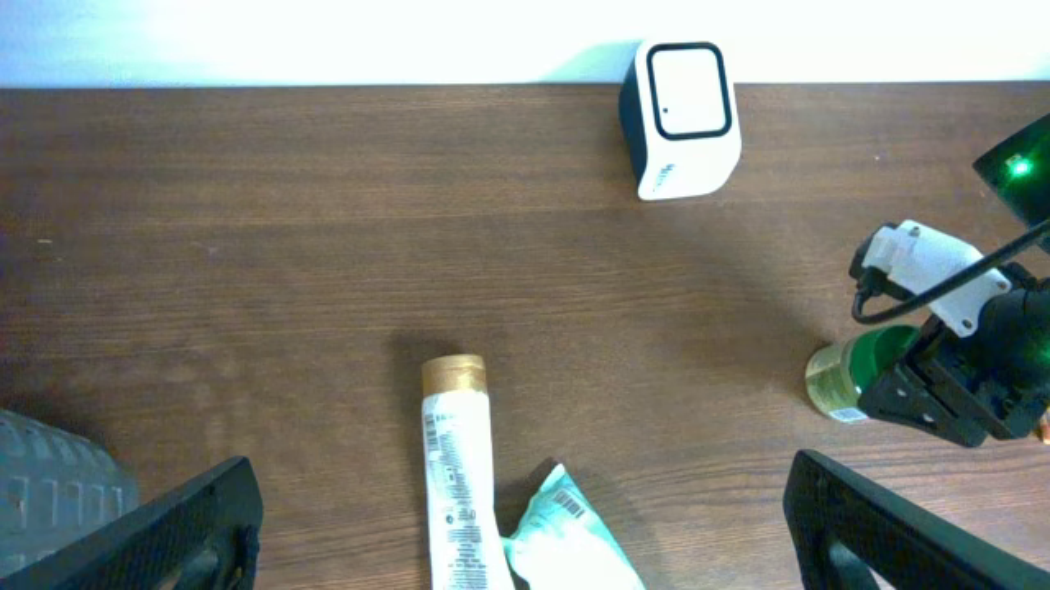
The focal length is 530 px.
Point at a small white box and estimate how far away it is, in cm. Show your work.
Position in the image: (680, 122)
Edge pixels: (667, 43), (691, 195)
Size in pixels = √((691 − 667)² + (195 − 43)²) = 154 px
True size ≈ 13.6 cm
Depth = focal length × true size ÷ size in pixels = 530 × 13.6 ÷ 154 = 46.8 cm
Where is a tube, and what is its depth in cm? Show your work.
Position in the image: (468, 562)
Edge pixels: (428, 475), (493, 471)
Size in pixels = √((493 − 428)² + (475 − 471)²) = 65 px
True size ≈ 4.6 cm
Depth = focal length × true size ÷ size in pixels = 530 × 4.6 ÷ 65 = 37.5 cm
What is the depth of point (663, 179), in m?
0.481
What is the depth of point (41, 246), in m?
0.421
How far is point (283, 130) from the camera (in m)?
0.485
